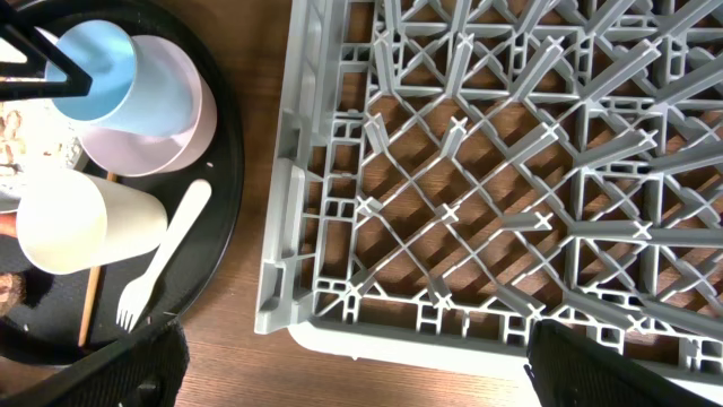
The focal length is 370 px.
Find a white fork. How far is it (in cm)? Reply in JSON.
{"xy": [139, 288], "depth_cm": 33.8}
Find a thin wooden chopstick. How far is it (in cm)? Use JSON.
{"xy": [94, 276], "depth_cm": 35.0}
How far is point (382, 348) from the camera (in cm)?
27.9
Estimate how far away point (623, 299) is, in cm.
28.0
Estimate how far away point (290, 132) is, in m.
0.239
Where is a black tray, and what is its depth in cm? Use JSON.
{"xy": [43, 345], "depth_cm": 35.6}
